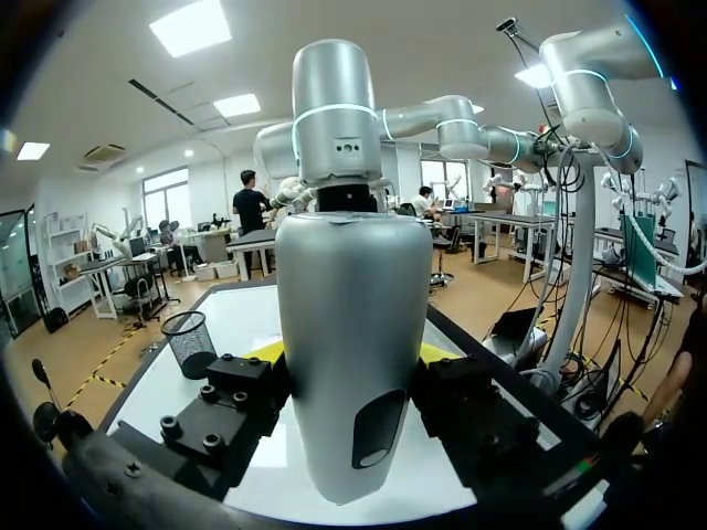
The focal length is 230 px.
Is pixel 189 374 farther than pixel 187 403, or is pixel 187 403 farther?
pixel 189 374

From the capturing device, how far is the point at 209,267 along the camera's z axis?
3.411 m

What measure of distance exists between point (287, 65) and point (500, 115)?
12.428 feet

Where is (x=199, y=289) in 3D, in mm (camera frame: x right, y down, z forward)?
(-2340, 488, 2990)

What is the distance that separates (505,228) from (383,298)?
6123 millimetres

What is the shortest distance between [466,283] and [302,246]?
290.0 cm

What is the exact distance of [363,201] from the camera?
0.243m

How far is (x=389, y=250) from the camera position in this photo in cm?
6.8

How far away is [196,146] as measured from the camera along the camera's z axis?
347.1 centimetres

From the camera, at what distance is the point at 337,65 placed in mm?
199

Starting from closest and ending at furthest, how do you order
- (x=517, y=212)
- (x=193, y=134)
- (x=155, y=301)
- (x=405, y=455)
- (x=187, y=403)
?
1. (x=405, y=455)
2. (x=187, y=403)
3. (x=155, y=301)
4. (x=193, y=134)
5. (x=517, y=212)

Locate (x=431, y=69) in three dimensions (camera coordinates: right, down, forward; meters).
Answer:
(0.960, -2.311, 2.034)

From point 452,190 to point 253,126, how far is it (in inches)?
159.00

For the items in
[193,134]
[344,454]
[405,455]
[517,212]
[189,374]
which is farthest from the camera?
[517,212]

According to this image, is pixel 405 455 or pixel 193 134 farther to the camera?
pixel 193 134

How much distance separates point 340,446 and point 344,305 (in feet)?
0.224

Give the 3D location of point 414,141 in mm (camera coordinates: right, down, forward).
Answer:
(1475, -2765, 4940)

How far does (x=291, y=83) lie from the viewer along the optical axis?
2.287 m

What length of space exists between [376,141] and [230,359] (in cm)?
24.5

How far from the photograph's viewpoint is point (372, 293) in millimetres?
68

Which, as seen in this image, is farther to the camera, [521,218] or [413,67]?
[521,218]

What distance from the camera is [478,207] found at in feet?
15.275

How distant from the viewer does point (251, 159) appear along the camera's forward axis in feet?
15.389
